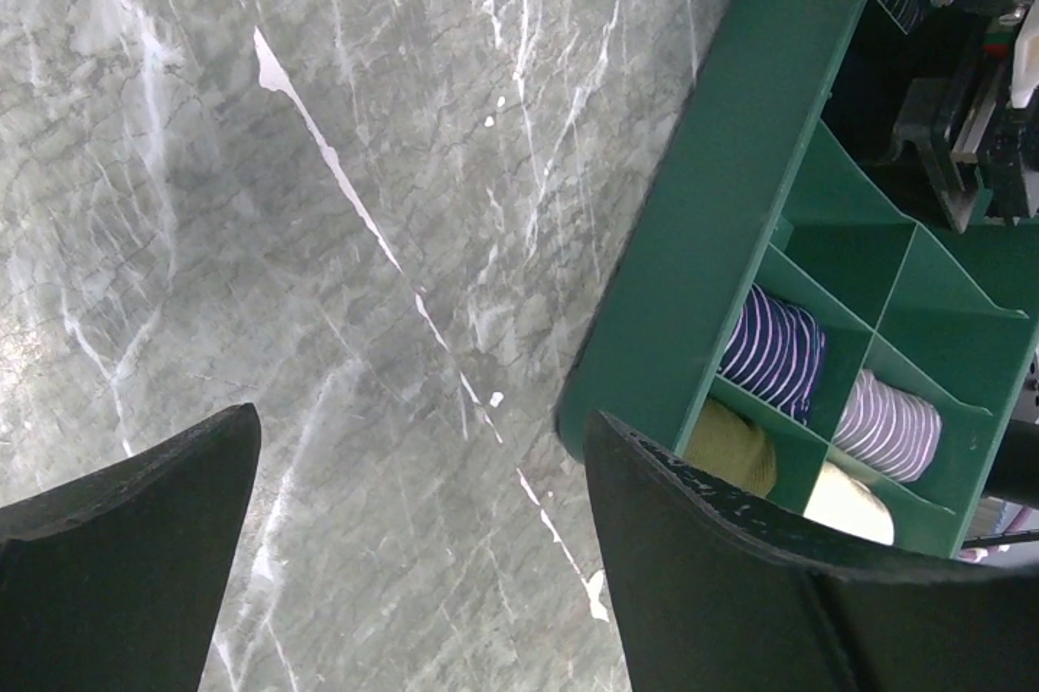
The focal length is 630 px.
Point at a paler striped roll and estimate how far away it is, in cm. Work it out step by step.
Pixel: (886, 436)
Edges: (870, 465), (908, 394)
Size in pixels = √((908 − 870)² + (465 − 394)²) = 81 px
Physical size ≈ 4.6 cm
Distance from the camera = focal length × physical size ÷ size in pixels = 630 × 4.6 ÷ 81 = 35.8 cm
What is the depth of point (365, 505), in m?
0.26
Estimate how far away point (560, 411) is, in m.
0.30
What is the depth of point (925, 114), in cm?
21.4
